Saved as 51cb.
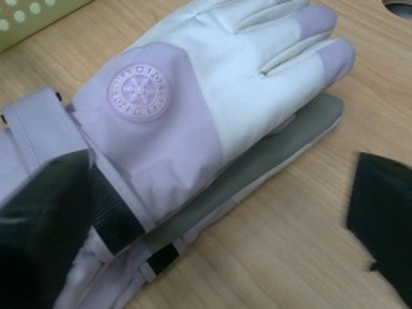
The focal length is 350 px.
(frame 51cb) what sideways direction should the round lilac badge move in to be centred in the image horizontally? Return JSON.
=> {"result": "right"}
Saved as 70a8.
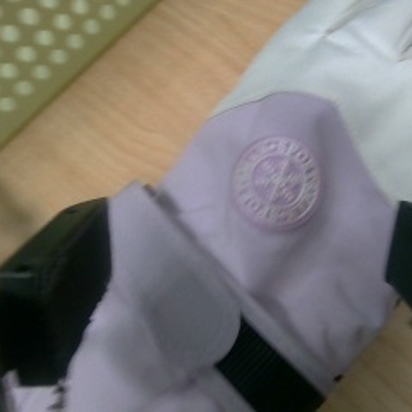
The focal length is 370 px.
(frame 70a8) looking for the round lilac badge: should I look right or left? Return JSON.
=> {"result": "right"}
